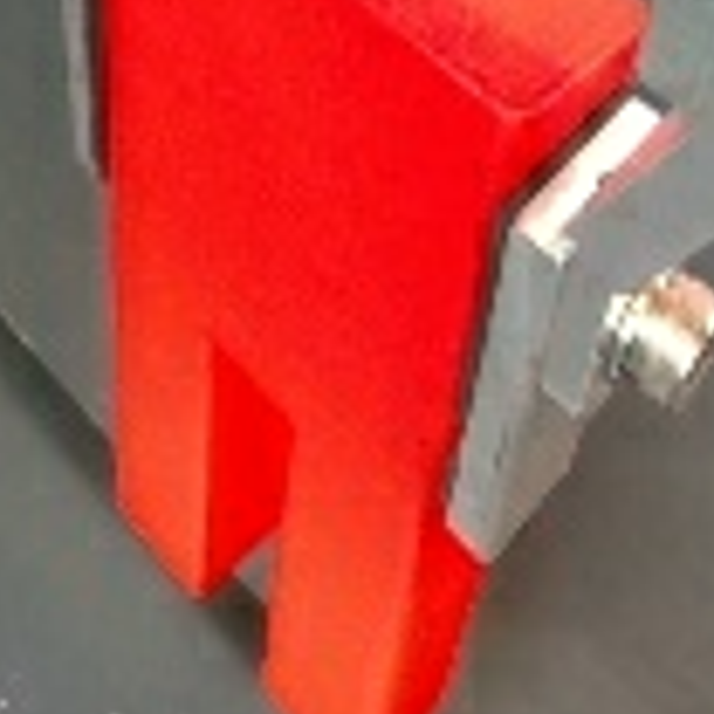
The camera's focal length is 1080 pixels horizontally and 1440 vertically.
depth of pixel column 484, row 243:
4.5 in
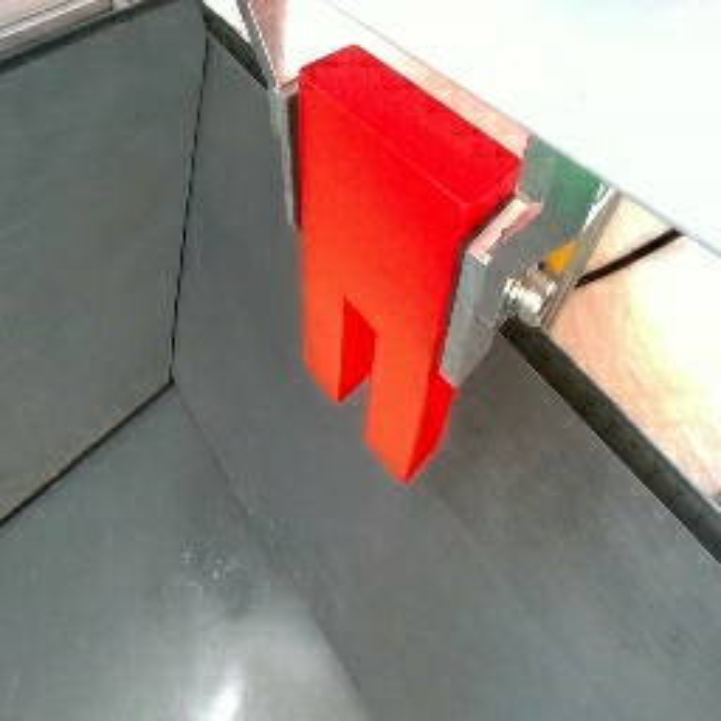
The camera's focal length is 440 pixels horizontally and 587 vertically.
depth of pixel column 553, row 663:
9.4 in
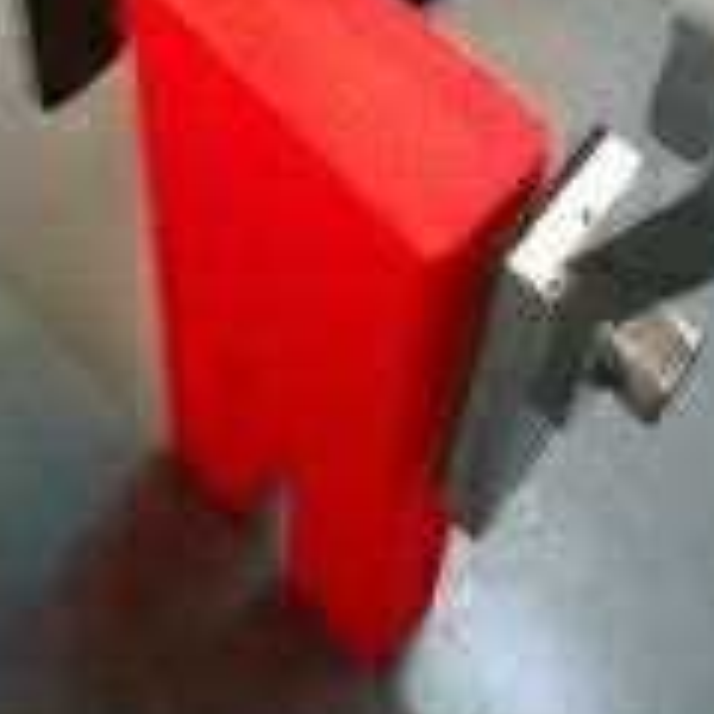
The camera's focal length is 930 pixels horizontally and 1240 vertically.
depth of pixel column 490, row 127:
4.7 in
